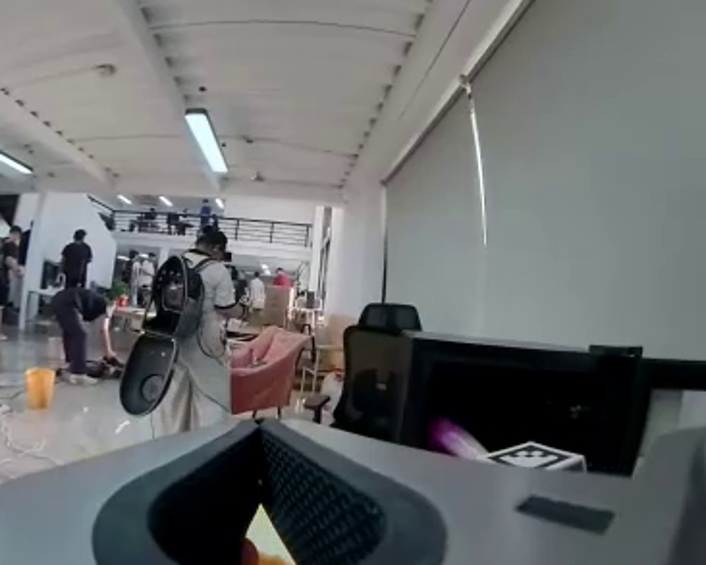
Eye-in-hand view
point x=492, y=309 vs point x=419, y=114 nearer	point x=492, y=309
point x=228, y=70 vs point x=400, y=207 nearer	point x=228, y=70
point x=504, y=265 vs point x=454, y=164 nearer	point x=504, y=265
